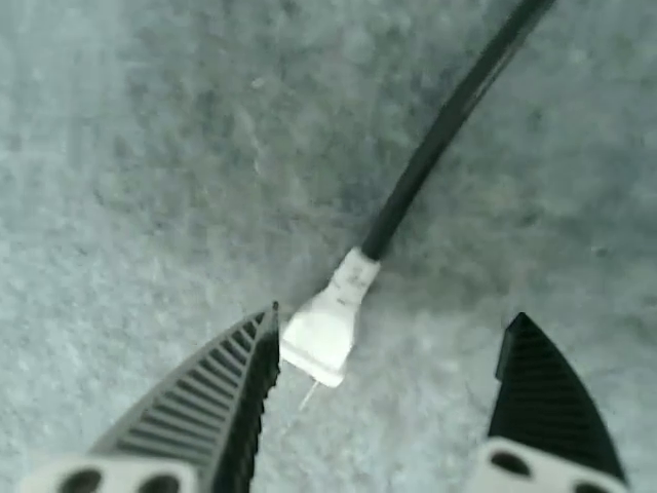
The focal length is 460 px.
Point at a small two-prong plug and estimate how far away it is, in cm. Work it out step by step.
Location: (320, 333)
Edges: (306, 372), (343, 260)
Size in the image = sqrt((343 - 306)^2 + (372 - 260)^2) = 118 px
Actual size ≈ 3.5 cm
Distance from the camera = focal length * actual size / size in the image = 460 * 3.5 / 118 = 13.6 cm
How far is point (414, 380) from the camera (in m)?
0.146
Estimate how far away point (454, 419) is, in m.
0.147
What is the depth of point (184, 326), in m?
0.166
